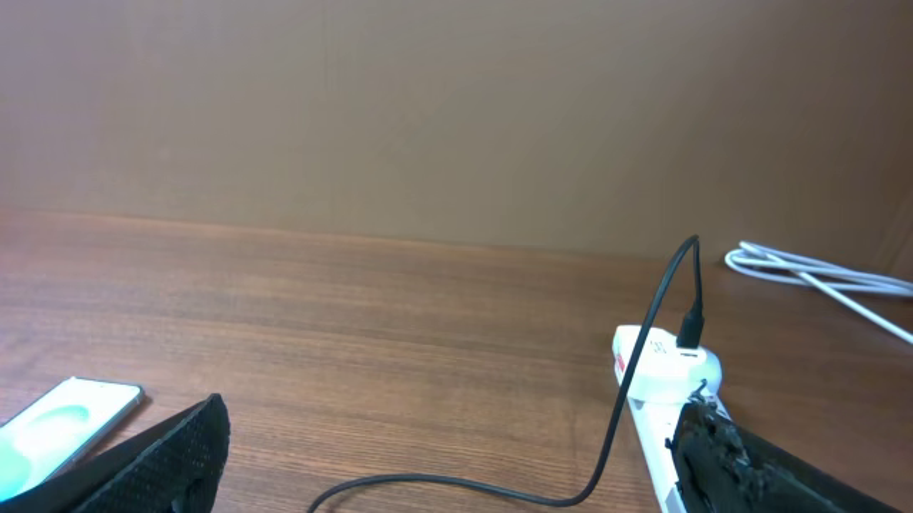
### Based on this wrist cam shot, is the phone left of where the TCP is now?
Yep

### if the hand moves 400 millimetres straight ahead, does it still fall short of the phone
Nope

